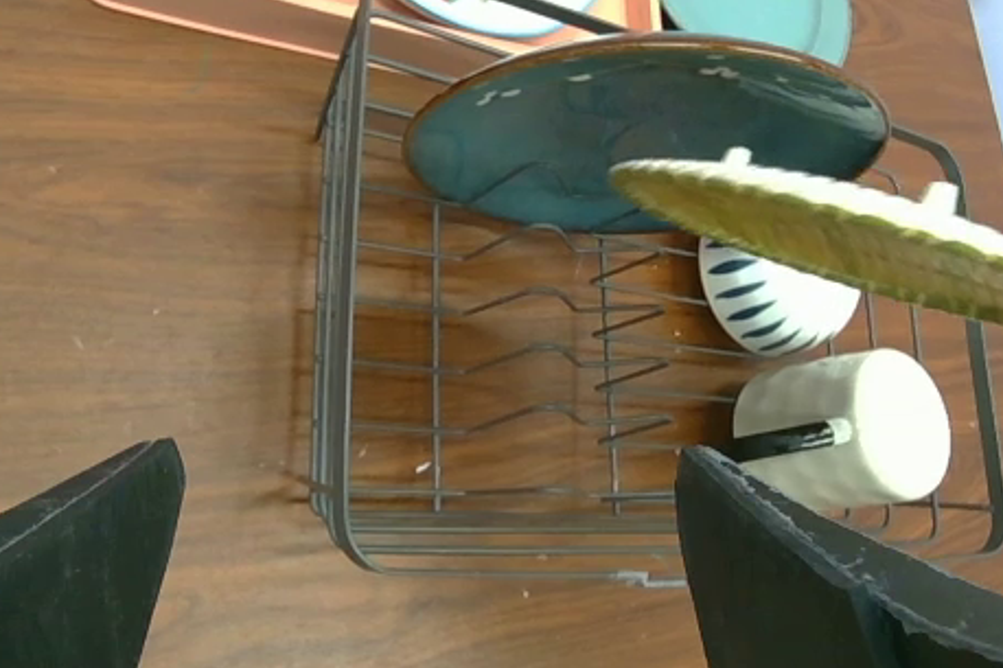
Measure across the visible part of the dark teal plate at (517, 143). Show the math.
Real size ≈ 19.6 cm
Opposite edges: (408, 132), (888, 132)
Size in the image = 888 - 408 = 480 px
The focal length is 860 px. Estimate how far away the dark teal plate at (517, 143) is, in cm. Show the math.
Depth = focal length * real size / size in the image = 860 * 19.6 / 480 = 35.1 cm
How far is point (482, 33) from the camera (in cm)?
46.5
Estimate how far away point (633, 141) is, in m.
0.369
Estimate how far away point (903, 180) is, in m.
0.696
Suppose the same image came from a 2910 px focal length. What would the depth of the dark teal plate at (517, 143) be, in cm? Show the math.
Depth = focal length * real size / size in the image = 2910 * 19.6 / 480 = 118.8 cm
